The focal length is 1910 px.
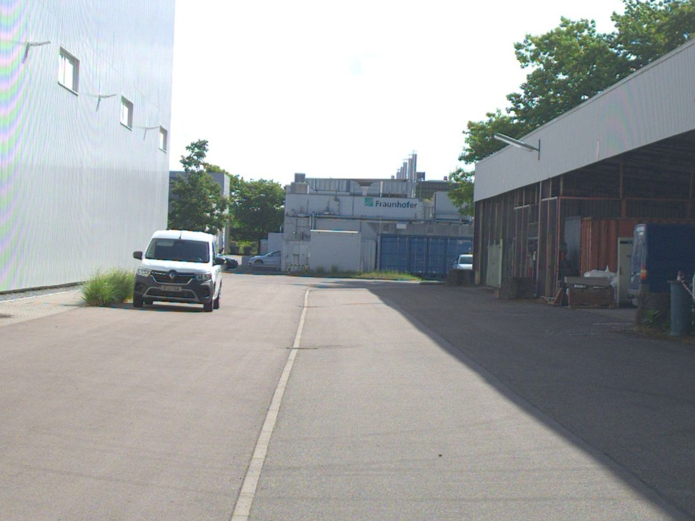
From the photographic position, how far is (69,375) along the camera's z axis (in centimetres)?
2010

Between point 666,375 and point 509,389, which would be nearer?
point 509,389

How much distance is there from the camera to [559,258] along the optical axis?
62.6 m

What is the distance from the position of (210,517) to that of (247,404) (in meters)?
7.27

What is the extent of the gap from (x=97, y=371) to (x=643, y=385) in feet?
20.3

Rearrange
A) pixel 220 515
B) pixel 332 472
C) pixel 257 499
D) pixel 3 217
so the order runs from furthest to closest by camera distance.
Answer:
1. pixel 3 217
2. pixel 332 472
3. pixel 257 499
4. pixel 220 515

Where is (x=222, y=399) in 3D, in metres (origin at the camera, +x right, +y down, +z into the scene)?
(-1.22, 1.34, 18.51)

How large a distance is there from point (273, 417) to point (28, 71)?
27.6 meters

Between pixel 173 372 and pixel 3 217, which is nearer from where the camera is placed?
pixel 173 372

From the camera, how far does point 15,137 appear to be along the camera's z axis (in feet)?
138

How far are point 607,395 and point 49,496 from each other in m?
10.2

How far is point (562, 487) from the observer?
40.0 feet

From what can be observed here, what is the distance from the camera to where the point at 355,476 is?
42.2 ft

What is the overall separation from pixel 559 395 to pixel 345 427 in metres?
4.54

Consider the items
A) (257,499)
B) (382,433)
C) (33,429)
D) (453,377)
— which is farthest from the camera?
(453,377)

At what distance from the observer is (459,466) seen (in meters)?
13.4

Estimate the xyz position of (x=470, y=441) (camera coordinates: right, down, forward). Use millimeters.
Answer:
(980, 1431, 15208)

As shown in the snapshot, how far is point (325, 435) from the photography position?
15685 millimetres

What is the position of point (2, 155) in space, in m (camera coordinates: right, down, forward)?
(-7.32, -2.21, 40.39)

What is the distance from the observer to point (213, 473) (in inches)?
505

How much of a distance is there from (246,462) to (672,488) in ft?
10.5

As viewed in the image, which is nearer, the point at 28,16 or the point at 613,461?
the point at 613,461

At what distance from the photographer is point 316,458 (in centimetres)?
1395
